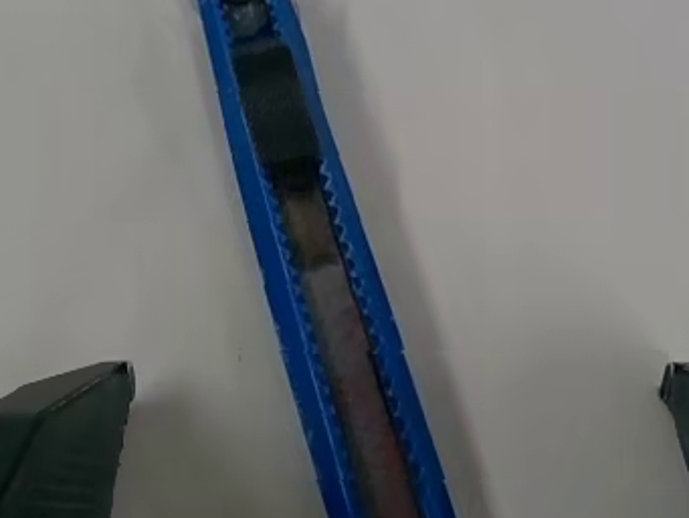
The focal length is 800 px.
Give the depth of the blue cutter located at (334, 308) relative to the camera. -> The camera is 10.5 centimetres from the blue cutter located at (334, 308).
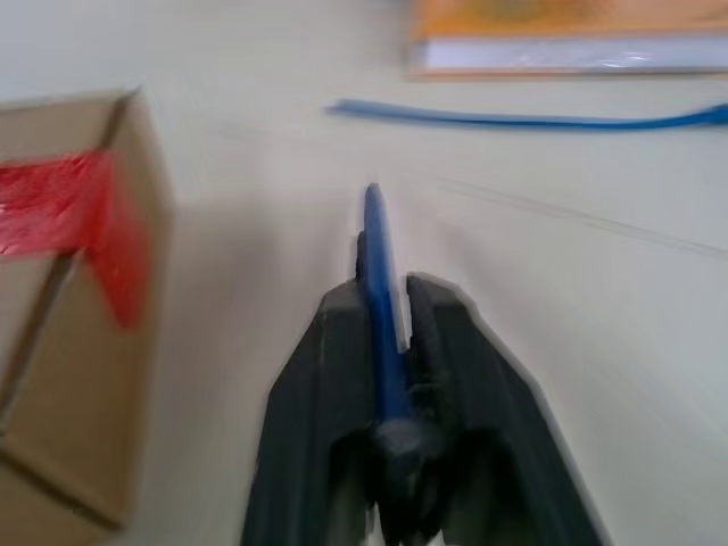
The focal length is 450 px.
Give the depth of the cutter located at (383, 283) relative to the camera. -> The camera is 8.6 centimetres from the cutter located at (383, 283).
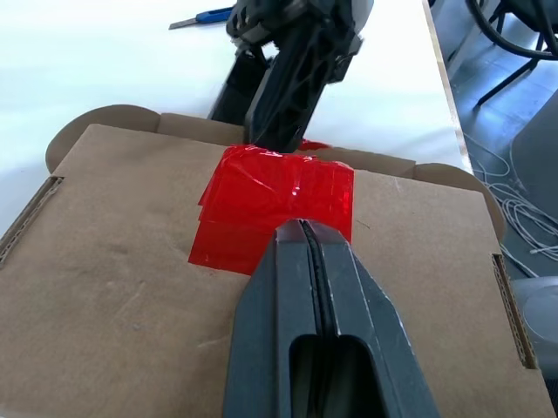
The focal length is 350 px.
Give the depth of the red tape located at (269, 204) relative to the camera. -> The camera is 11.3 centimetres from the red tape located at (269, 204).
